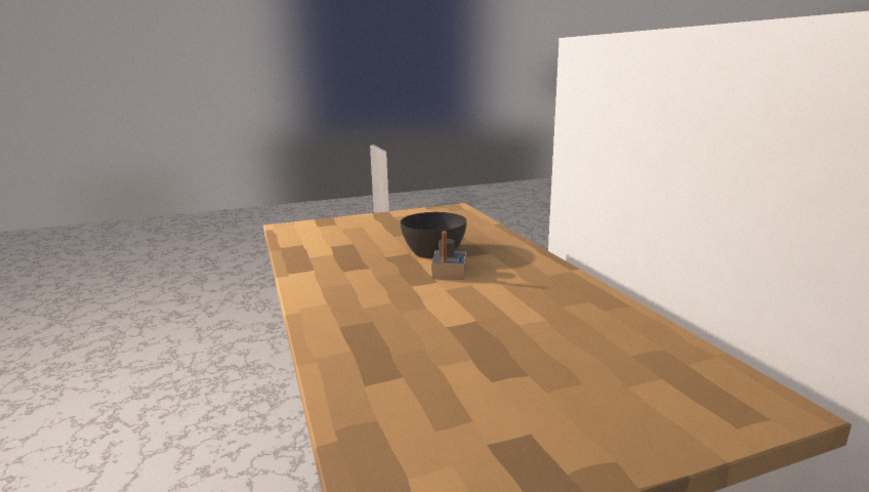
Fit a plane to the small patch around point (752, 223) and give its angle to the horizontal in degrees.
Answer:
90
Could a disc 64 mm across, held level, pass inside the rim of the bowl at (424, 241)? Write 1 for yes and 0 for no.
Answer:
1
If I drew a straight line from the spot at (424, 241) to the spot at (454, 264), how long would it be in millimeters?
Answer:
105
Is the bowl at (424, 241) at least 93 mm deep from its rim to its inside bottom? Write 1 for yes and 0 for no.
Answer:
0
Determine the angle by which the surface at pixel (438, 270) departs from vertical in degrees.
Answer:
0
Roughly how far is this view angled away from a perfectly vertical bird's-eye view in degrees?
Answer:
71
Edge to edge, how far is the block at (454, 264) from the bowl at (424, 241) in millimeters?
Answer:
12
